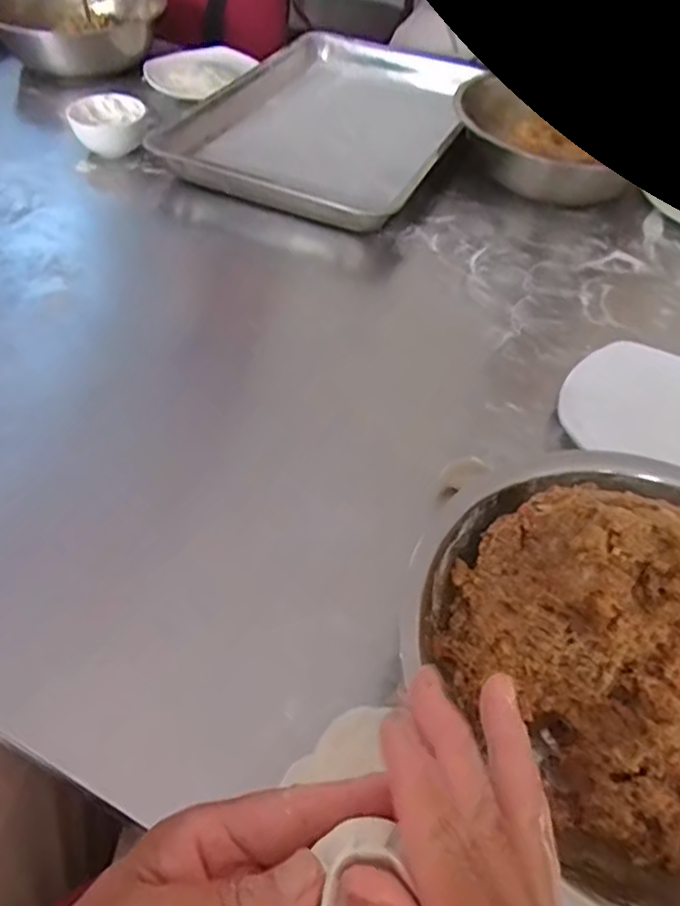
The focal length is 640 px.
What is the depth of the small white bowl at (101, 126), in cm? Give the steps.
Endpoints: (64, 115), (148, 115)
True size: about 11.3 cm
Apparent size = 148 - 64 = 84 px
Distance from the camera = focal length * true size / apparent size = 640 * 11.3 / 84 = 86.1 cm
